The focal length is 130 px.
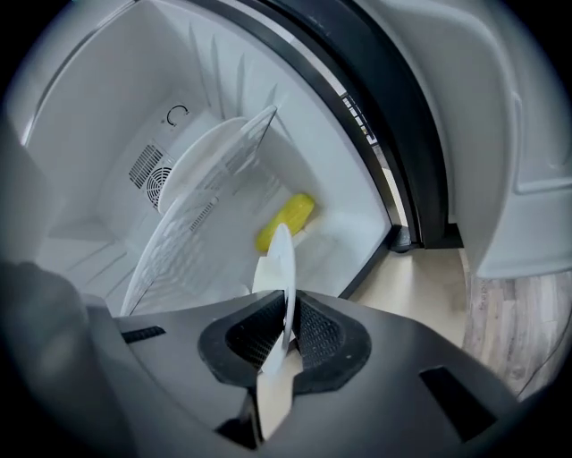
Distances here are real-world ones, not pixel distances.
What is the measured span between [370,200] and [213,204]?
0.271 m

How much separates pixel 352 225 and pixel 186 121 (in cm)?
35.6

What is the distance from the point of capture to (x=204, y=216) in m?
0.255

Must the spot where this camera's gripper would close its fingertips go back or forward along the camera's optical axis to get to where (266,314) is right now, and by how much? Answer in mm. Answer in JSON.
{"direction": "back", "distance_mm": 27}

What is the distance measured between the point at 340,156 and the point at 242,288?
25.4cm

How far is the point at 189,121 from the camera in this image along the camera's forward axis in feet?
0.625

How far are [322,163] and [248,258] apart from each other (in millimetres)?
257

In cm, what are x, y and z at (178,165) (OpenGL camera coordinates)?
(-8.0, 4.5, -7.9)

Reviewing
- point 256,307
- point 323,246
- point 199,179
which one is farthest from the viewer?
point 323,246

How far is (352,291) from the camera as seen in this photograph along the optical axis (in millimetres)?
154

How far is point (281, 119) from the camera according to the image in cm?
11.0

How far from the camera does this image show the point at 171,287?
0.237 meters

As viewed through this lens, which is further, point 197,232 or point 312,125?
point 197,232

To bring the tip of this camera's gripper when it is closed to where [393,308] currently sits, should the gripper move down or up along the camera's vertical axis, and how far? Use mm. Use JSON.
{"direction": "down", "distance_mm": 41}

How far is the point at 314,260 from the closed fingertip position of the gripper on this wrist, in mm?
91

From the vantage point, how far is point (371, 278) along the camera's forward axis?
0.529ft

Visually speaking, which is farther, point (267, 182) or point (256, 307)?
point (267, 182)

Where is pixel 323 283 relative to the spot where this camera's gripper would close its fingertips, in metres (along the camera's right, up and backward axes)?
(0.051, -0.015, -0.046)

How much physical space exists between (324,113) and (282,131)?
2.29 inches

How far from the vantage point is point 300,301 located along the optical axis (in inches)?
3.49

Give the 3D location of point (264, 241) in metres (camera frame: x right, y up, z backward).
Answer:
(-0.045, -0.031, -0.267)

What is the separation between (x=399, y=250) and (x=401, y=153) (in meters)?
0.136

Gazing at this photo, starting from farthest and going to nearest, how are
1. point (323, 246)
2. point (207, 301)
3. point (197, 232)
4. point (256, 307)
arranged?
point (207, 301) → point (197, 232) → point (323, 246) → point (256, 307)

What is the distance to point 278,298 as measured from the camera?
92 millimetres

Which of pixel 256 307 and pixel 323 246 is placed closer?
pixel 256 307

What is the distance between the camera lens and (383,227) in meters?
0.135

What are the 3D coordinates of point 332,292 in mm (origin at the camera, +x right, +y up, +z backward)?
(50, -74, -139)
